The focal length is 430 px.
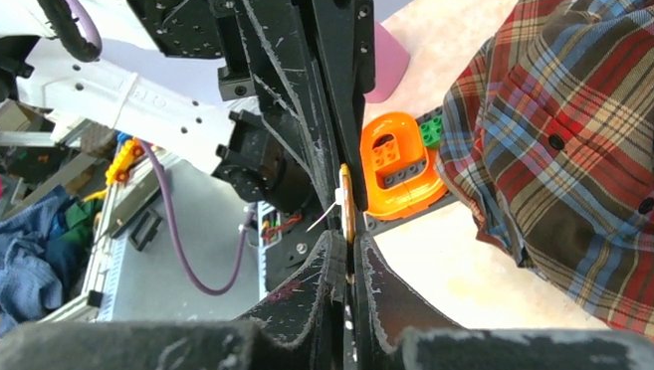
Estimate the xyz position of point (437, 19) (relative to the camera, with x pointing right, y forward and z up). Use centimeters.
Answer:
(15.8, 60.1, 23.7)

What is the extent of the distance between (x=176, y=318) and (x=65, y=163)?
2956 millimetres

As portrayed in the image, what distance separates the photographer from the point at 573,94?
26.2cm

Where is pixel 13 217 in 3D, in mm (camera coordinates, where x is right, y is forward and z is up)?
(-859, 1244, -88)

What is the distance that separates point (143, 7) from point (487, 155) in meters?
0.261

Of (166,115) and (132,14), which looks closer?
(132,14)

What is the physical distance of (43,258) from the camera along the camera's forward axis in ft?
3.750

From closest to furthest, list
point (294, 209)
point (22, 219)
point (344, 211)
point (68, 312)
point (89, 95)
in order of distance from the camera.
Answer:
point (344, 211) → point (89, 95) → point (294, 209) → point (68, 312) → point (22, 219)

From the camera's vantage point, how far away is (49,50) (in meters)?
0.416

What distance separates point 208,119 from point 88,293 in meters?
0.513

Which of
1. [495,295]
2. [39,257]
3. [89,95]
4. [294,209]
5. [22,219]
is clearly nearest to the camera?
[495,295]

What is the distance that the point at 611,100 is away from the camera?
0.829 ft

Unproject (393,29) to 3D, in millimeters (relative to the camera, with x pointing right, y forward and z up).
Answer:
(103, 652, 239)

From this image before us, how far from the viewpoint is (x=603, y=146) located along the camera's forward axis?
0.266 meters

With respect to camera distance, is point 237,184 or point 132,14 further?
point 237,184

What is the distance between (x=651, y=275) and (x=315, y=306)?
0.955ft

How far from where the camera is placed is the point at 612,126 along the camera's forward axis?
10.11 inches

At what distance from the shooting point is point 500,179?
0.312 metres

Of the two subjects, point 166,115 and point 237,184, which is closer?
point 166,115

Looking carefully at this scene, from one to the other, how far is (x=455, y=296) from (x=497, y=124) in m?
0.173

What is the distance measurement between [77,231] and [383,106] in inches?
36.54

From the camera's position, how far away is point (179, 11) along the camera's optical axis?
275mm

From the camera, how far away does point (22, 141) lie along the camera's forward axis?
2796 millimetres
